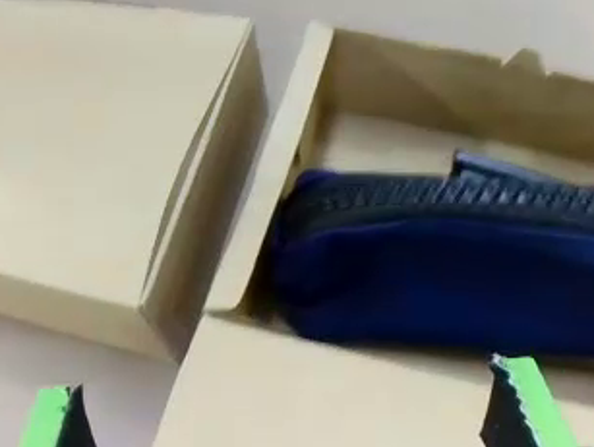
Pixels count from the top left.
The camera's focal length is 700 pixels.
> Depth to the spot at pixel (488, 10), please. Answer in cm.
approx. 48 cm
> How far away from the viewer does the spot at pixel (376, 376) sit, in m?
approx. 0.28 m
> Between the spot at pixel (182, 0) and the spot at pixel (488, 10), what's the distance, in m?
approx. 0.23 m
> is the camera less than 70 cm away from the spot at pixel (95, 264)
yes
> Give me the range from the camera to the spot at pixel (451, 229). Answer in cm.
approx. 30 cm
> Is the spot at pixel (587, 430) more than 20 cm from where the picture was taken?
yes
